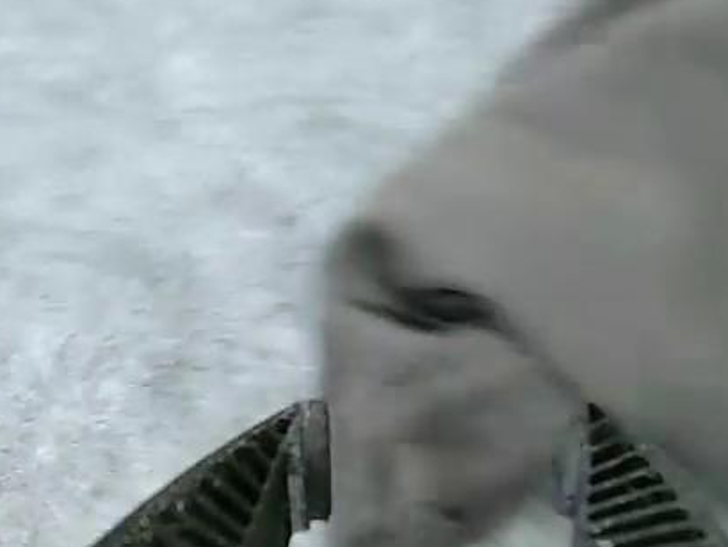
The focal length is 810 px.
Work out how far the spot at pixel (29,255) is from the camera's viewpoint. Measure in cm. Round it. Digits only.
24
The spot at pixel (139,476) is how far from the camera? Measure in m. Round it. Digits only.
0.23
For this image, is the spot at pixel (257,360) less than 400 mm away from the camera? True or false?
true
